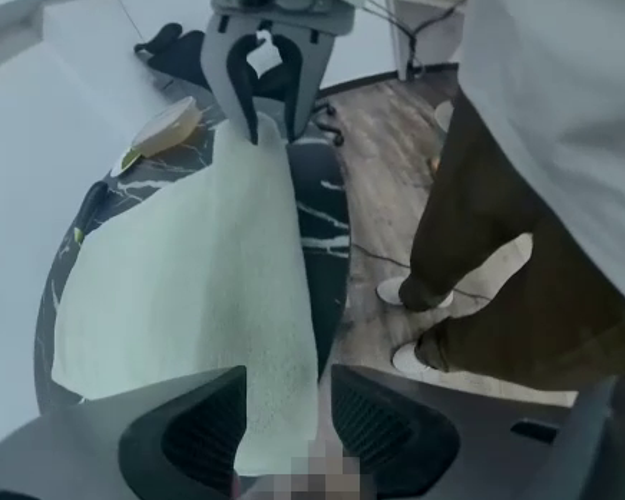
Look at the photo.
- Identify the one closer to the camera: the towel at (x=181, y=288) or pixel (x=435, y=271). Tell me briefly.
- The towel at (x=181, y=288), I think.
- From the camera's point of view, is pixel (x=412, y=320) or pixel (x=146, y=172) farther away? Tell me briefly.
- Pixel (x=412, y=320) lies farther out.
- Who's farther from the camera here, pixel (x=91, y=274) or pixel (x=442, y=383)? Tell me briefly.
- The more distant is pixel (x=442, y=383).
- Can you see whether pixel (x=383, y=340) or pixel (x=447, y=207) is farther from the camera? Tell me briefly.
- Pixel (x=383, y=340) lies farther out.
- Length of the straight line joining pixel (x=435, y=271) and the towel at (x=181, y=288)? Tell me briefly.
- roughly 503 millimeters
